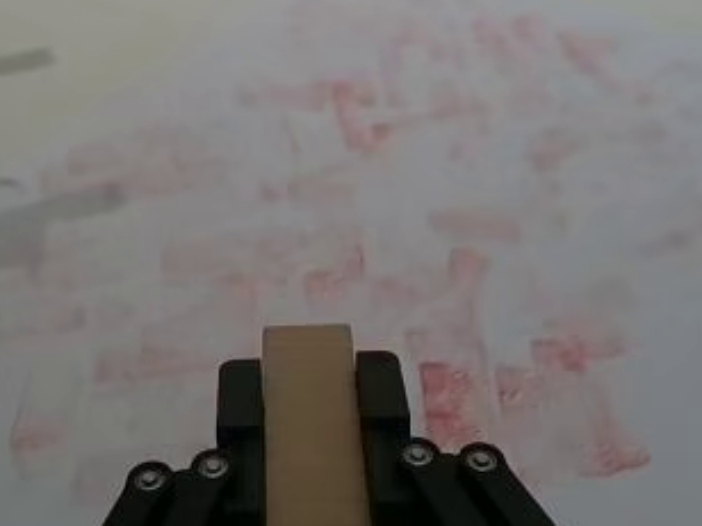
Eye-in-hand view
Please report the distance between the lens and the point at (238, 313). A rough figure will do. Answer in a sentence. As far as I can tell, the point at (238, 313) is 24 centimetres from the camera.
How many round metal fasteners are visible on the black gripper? Four
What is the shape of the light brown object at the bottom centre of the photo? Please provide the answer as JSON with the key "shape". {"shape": "rectangular"}
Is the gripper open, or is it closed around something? Closed around an object
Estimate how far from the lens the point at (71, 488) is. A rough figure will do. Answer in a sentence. The point at (71, 488) has a depth from the camera of 20 centimetres.
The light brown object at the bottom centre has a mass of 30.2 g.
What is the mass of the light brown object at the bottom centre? 30.2 g
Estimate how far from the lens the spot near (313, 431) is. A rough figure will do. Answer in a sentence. The depth of the spot near (313, 431) is 16 centimetres.
